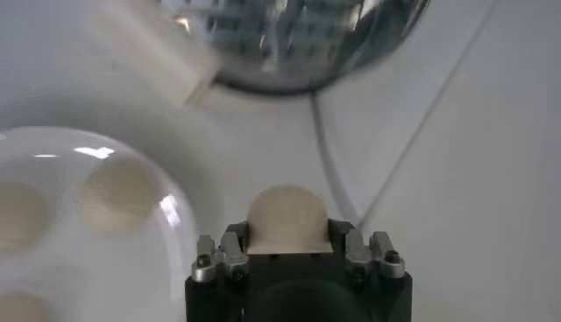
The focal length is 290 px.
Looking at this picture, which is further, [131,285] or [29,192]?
[131,285]

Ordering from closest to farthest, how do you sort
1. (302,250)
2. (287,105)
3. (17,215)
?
(302,250) < (17,215) < (287,105)

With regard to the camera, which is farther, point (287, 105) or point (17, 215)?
point (287, 105)

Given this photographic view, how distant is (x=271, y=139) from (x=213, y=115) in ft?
0.300

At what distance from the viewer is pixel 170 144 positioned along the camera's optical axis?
38.5 cm

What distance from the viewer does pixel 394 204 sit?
492 mm

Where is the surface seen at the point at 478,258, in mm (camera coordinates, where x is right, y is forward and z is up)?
(338, 494, -160)

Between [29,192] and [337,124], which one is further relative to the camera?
[337,124]

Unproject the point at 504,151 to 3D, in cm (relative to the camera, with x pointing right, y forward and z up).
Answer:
(43.3, 55.7, 2.8)

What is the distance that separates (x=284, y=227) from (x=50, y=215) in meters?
0.296

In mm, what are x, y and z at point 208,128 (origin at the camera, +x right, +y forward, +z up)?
(-104, 403, 53)

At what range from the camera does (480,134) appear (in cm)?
54.6

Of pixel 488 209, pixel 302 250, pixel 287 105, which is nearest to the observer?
pixel 302 250

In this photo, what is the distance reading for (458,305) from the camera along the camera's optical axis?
477 mm

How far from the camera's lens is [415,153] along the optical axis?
53.4 centimetres

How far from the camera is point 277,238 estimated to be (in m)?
0.207

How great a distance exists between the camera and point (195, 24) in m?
0.198

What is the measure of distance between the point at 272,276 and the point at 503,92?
2.062 ft

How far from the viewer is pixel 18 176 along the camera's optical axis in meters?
0.315

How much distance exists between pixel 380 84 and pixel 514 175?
31.7 cm

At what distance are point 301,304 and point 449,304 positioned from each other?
0.465m

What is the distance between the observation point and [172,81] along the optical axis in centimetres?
20.5

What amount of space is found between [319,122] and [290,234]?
291 mm
